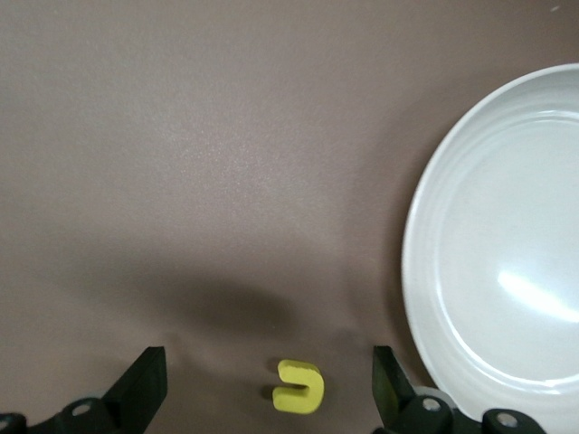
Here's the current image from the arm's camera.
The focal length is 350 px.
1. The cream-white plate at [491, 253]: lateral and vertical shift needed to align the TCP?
Shift it 11.8 cm right and 4.3 cm up.
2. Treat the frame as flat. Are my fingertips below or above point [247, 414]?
In the frame, the fingertips are above point [247, 414].
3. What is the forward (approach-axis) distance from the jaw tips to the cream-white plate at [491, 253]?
Looks like 2.7 cm.
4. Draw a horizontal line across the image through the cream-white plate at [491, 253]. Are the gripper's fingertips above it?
No.
